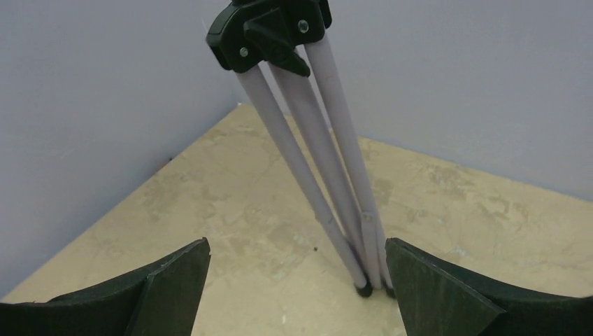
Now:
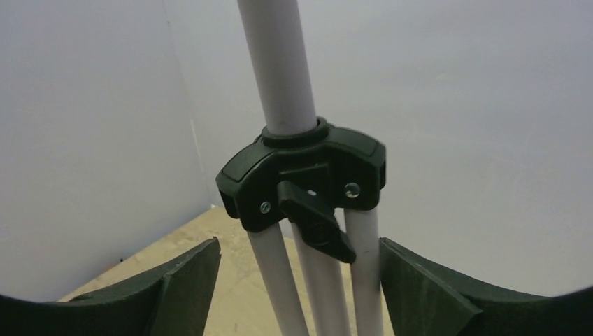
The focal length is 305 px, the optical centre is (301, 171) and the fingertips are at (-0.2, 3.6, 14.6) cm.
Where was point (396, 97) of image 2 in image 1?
out of view
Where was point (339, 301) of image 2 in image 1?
[323, 126]
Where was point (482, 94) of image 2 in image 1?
out of view
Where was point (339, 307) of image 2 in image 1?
[325, 134]
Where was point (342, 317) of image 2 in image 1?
[328, 145]
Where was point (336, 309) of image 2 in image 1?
[323, 138]
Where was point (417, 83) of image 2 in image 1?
out of view
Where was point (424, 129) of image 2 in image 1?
out of view
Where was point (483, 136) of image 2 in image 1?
out of view
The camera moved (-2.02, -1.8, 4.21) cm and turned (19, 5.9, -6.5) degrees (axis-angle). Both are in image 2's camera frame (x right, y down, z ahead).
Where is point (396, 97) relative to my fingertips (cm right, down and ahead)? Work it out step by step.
Same point in image 1: out of view, so can't triangulate
Estimated depth ≈ 35.5 cm
Right of the camera = (x - centre x) * depth / focal length = (396 - 301) * 35.5 / 305 = 11.1 cm
Down from the camera = (y - centre y) * depth / focal length = (97 - 171) * 35.5 / 305 = -8.6 cm
Offset = (right, down, depth) - fingertips = (11.1, -8.6, 35.5) - (-0.2, 3.6, 14.6) = (11.3, -12.2, 20.9) cm
Between the fingers? no
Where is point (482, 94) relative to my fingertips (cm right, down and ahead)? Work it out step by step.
Same point in image 1: out of view, so can't triangulate
Estimated depth ≈ 30.0 cm
Right of the camera ≈ 18.0 cm
Down from the camera ≈ -7.7 cm
Offset = (right, down, depth) - fingertips = (18.0, -7.7, 30.0) - (-0.2, 3.6, 14.6) = (18.2, -11.3, 15.4) cm
Between the fingers? no
